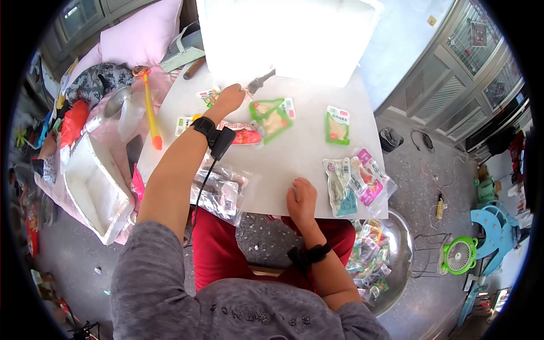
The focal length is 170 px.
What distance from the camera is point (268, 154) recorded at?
0.48 meters

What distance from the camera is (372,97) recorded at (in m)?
1.00

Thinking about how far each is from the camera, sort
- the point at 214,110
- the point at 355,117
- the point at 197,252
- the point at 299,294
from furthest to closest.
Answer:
1. the point at 355,117
2. the point at 197,252
3. the point at 214,110
4. the point at 299,294

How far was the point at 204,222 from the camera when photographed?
0.42m

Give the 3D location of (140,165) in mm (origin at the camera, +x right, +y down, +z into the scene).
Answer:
(-408, -16, 421)

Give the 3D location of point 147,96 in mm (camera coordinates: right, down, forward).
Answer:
(-505, -296, 518)

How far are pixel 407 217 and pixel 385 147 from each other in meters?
0.59

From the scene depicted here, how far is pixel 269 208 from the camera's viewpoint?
0.43 m

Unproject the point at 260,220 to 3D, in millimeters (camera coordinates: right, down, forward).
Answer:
(-63, 256, 856)

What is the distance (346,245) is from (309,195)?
0.23 m

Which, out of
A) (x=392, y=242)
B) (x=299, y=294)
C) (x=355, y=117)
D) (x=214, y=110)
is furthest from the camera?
(x=392, y=242)

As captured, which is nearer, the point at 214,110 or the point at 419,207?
the point at 214,110

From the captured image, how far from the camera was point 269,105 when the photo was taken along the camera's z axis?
523 mm

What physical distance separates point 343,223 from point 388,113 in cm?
113.7

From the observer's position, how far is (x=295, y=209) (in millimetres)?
375

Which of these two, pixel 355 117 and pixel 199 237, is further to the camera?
pixel 355 117

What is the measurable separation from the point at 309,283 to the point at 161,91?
2.819 ft

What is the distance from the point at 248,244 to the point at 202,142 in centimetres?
65.2

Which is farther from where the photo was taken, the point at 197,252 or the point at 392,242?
the point at 392,242

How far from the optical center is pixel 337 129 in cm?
51.4

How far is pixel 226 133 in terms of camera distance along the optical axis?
0.35 metres

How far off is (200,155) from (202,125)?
58 millimetres

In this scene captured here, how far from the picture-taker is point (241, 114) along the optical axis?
1.614 feet
